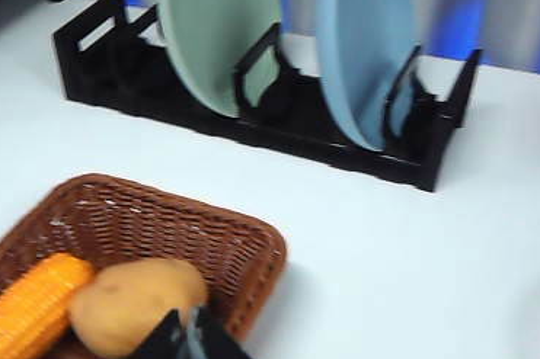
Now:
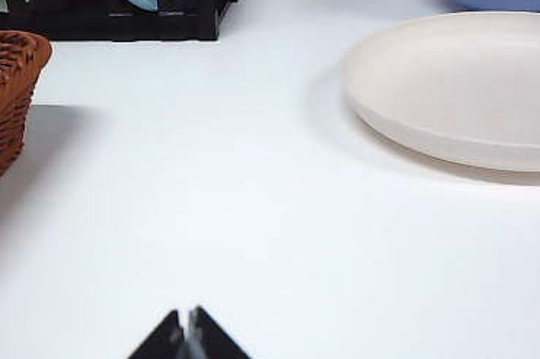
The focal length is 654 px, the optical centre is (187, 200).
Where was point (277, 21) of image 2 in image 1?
[502, 172]
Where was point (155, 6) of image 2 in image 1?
[379, 148]
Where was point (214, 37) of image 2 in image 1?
[433, 187]
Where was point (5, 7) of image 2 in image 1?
[233, 114]
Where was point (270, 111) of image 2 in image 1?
[480, 325]
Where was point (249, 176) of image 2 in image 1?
out of view
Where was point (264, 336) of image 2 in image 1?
out of view
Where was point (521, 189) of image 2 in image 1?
out of view
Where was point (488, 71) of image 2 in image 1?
out of view
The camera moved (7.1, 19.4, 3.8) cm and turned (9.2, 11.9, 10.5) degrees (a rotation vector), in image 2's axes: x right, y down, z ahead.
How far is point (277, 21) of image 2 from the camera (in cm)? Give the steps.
Match in image 1: (502, 172)
Lens distortion: small
Corrected for the turn = (502, 172) rotated by (-9.2, -11.9, -10.5) degrees = (348, 234)
Parallax in y = 234 - 21 = 213 px
Pixels from centre = 234 - 200 = 34 px
Depth = (focal length · move down - pixels from centre · move ahead) / parallax = (654 · 19.4 - 34 · 3.8) / 213 = (12687.6 - 129.2) / 213 = 12558.4 / 213 = 59.0 cm
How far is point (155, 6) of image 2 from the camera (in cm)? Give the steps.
Match in image 1: (379, 148)
Lens distortion: small
Corrected for the turn = (379, 148) rotated by (-9.2, -11.9, -10.5) degrees = (235, 232)
Parallax in y = 232 - 6 = 226 px
Pixels from centre = 232 - 200 = 32 px
Depth = (focal length · move down - pixels from centre · move ahead) / parallax = (654 · 19.4 - 32 · 3.8) / 226 = (12687.6 - 121.6) / 226 = 12566 / 226 = 55.6 cm
